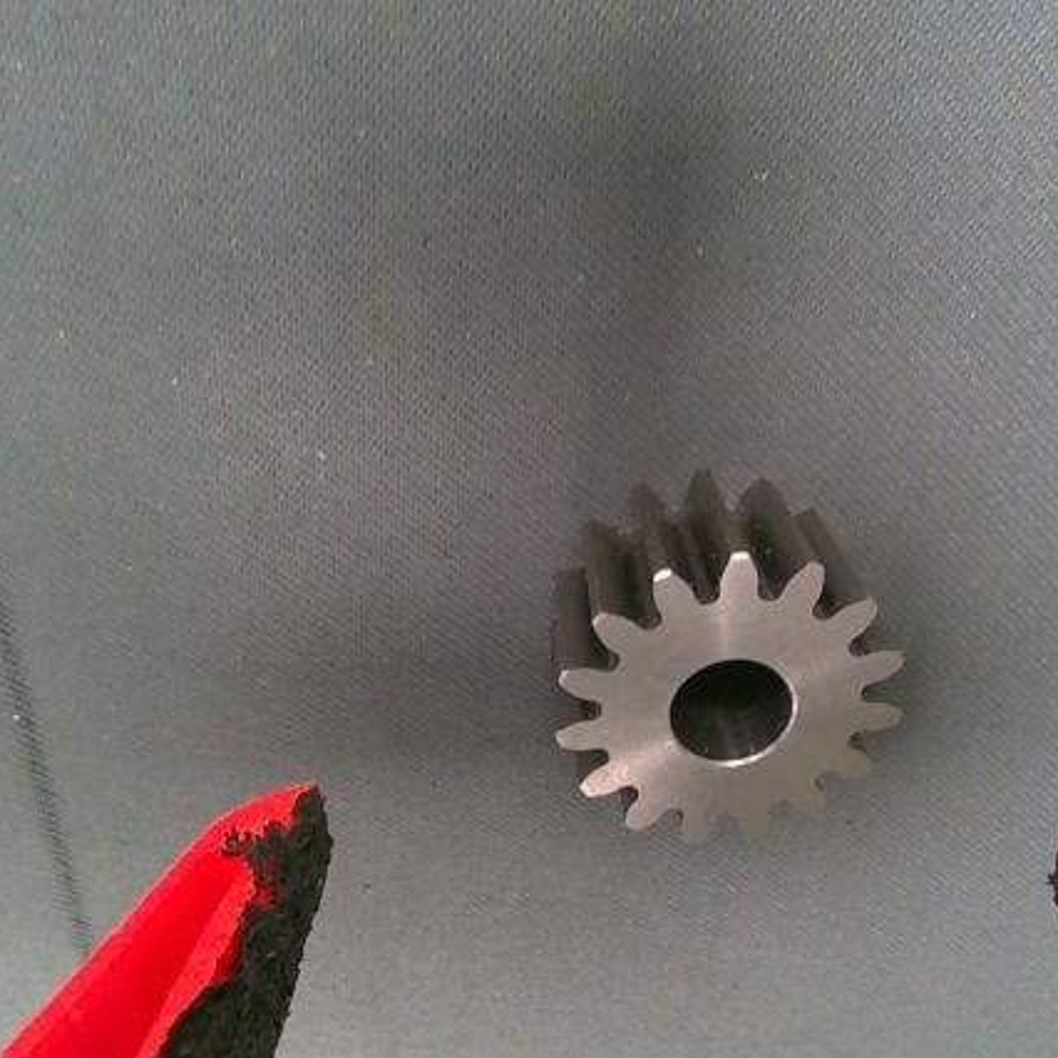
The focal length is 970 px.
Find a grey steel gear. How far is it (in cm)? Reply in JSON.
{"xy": [714, 622], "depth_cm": 11.2}
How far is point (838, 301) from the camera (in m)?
0.122
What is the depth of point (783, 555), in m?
0.116
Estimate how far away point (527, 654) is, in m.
0.144
